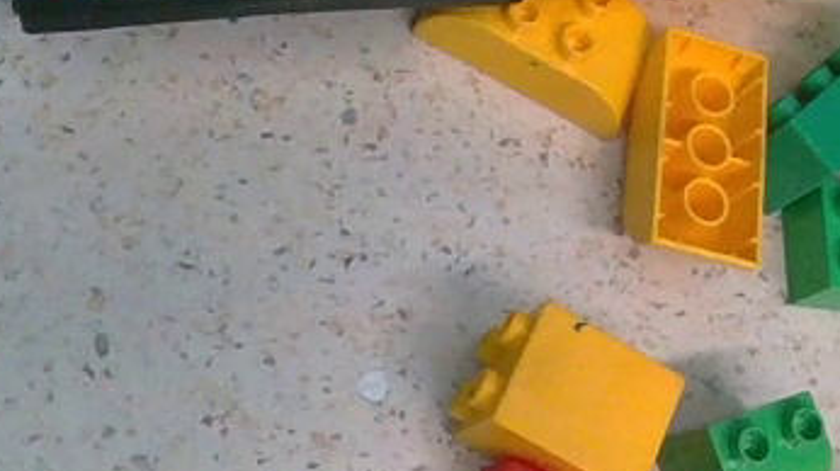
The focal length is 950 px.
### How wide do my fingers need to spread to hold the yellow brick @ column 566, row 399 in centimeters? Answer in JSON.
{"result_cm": 4}

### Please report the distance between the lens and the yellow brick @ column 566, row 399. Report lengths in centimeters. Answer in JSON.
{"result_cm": 21}

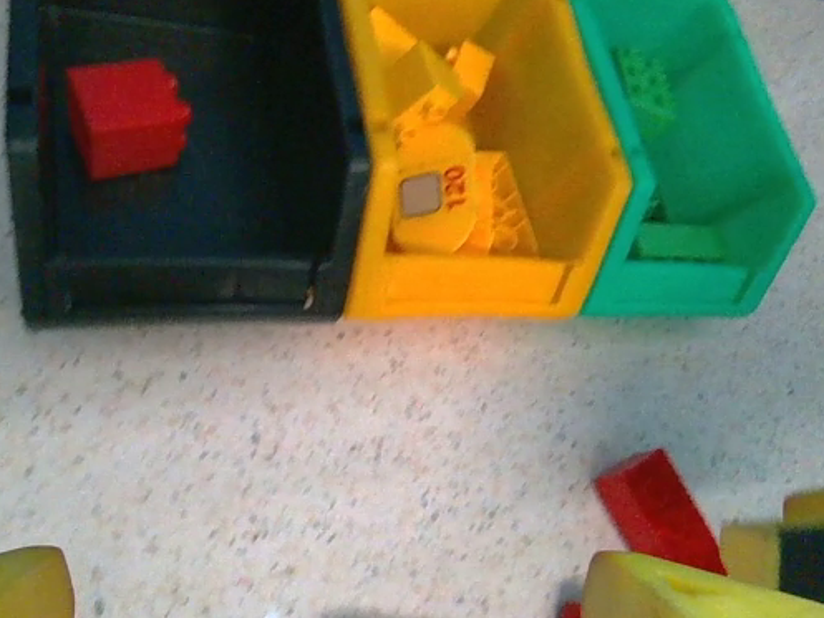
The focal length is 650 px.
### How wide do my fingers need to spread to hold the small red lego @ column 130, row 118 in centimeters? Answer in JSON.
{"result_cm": 5}

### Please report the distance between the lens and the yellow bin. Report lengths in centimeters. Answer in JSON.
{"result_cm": 31}

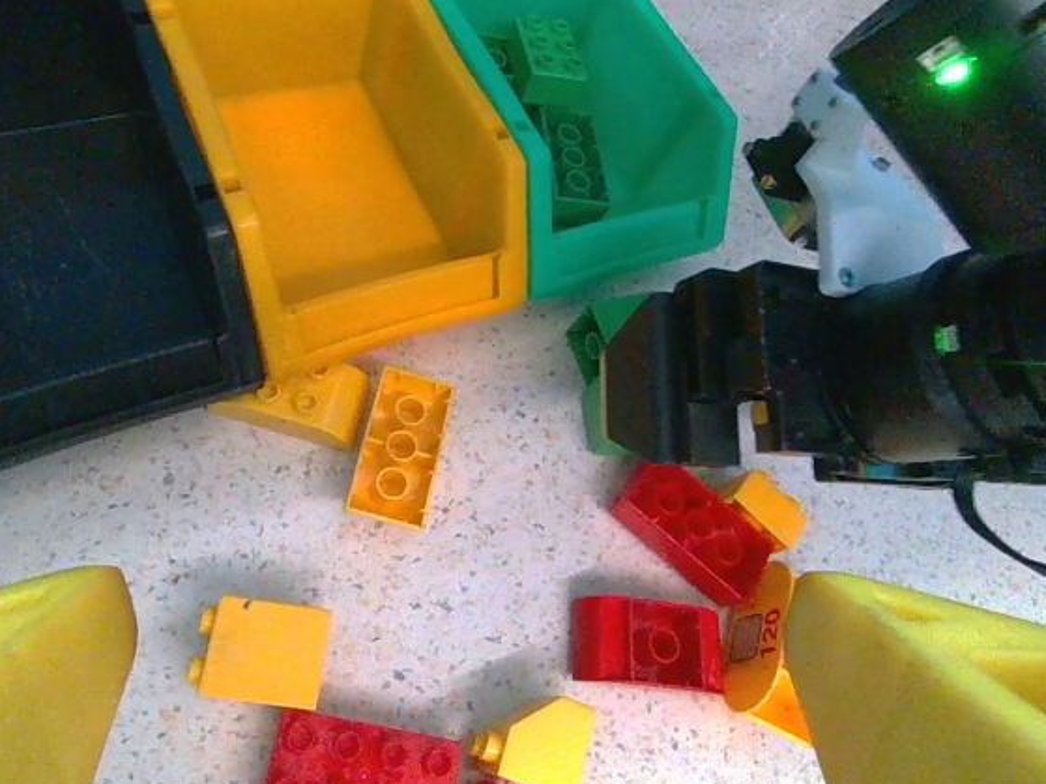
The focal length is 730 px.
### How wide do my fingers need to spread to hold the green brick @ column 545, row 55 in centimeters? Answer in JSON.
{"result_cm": 4}

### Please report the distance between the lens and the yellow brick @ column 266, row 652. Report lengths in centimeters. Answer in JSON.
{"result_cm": 24}

